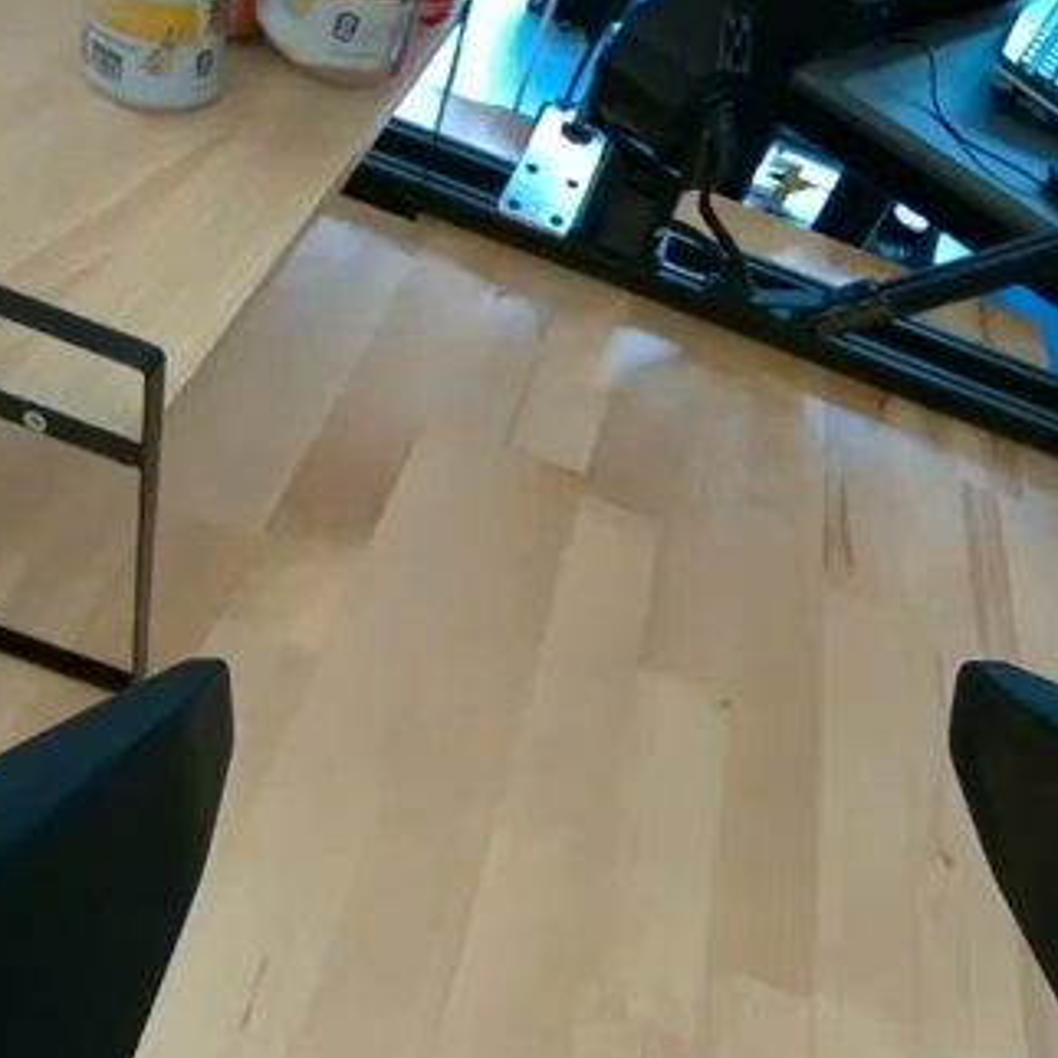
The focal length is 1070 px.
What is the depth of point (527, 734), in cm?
46.6
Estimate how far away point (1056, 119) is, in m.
0.943
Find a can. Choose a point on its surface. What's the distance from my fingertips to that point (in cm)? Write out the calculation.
Where the fingertips would meet: at (587, 703), depth ≈ 11.0 cm
Can: at (133, 11), depth ≈ 40.6 cm
Ahead = object depth - fingertip depth = 40.6 - 11.0 = 29.6 cm
Right of the fingertips ≈ -14.7 cm
Down from the fingertips ≈ -21.3 cm
Total distance = √(ahead² + right² + down²) = √(29.6² + (-14.7)² + (-21.3)²) = 39.3 cm
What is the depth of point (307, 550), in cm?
50.0
